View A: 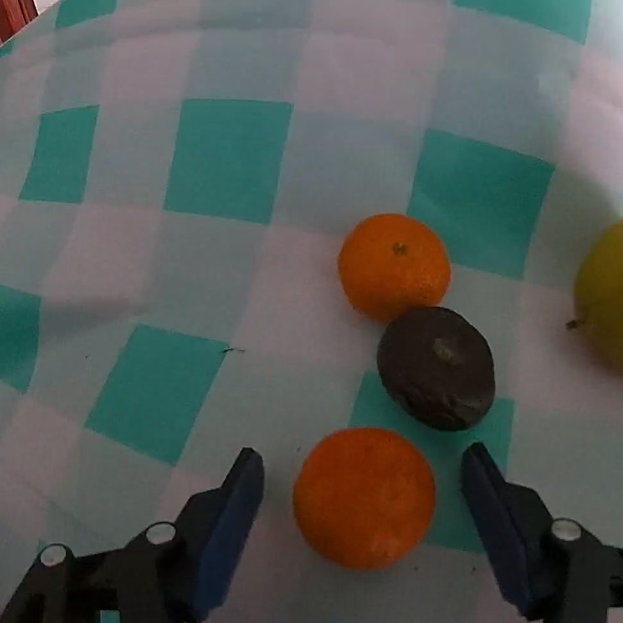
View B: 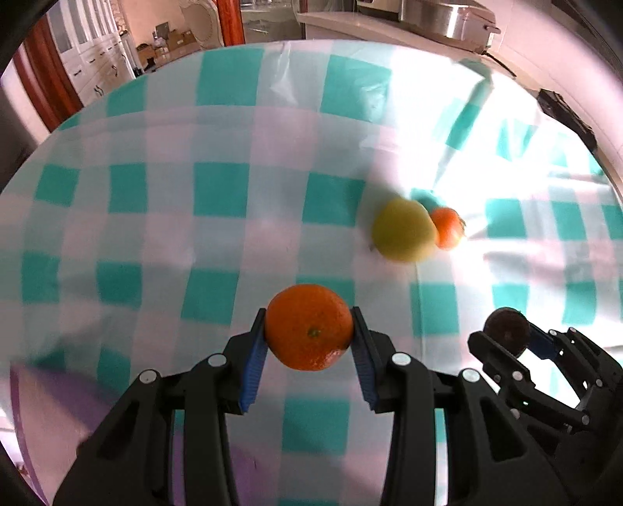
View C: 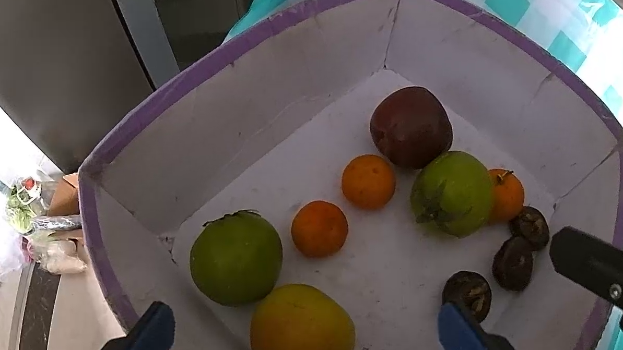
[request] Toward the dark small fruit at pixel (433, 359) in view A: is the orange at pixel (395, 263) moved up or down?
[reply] down
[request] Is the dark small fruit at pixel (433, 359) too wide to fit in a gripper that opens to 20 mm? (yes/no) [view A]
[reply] Yes.
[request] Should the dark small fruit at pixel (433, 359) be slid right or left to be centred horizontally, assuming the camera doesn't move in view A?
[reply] left
